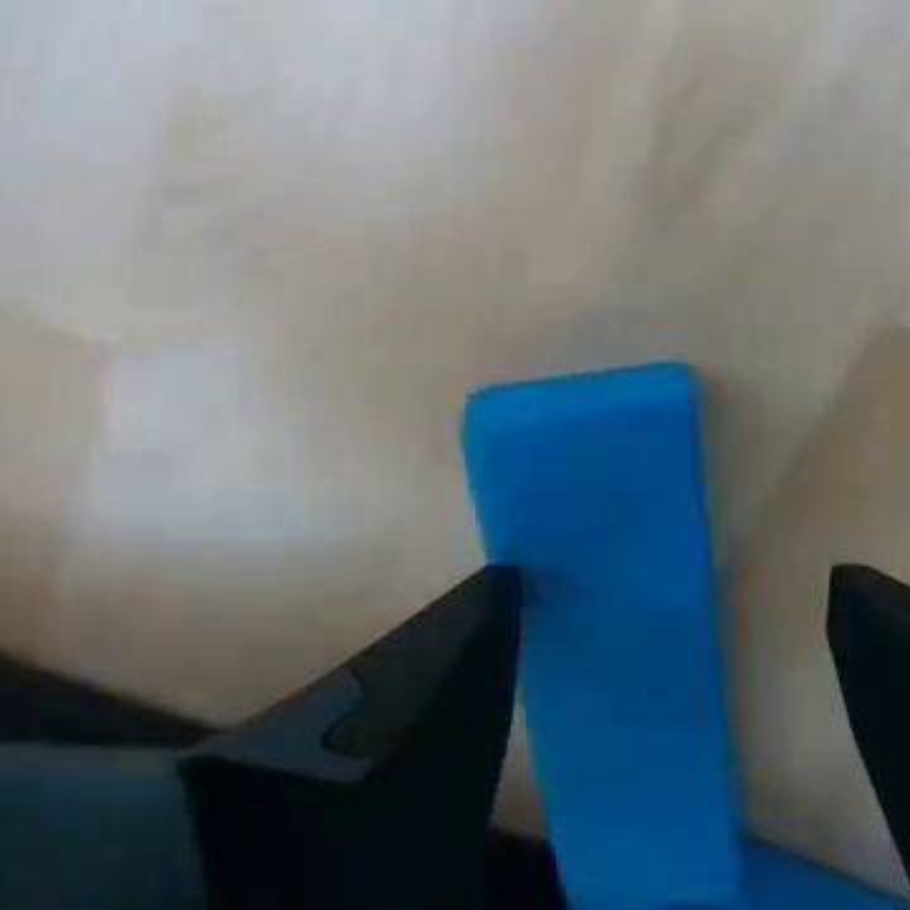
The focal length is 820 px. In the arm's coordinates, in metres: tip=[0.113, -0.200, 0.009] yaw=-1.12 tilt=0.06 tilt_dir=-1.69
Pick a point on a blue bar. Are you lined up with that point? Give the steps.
Blue bar: at (605, 607)
Where the gripper would land: (646, 594)
Gap right in the image ≈ -0.006 m
Gap up in the image ≈ -0.001 m
Image right, in the arm's axes = (cos(yaw), sin(yaw)) = (cos(-1.12), sin(-1.12)) = (0.436, -0.900)
Image up, in the arm's axes = (-sin(yaw), cos(yaw)) = (0.900, 0.436)
Move = gap right × image right + gap up × image up = -0.006 × (0.436, -0.900) + (-0.001) × (0.900, 0.436) = (-0.004, 0.005) m
Target = tip + move = (0.113, -0.200) + (-0.004, 0.005) = (0.109, -0.195) m
Distance to move = √((-0.004)² + 0.005²) = 0.006 m
Lined up (within 0.02 m)? 0.006 < 0.02, so yes
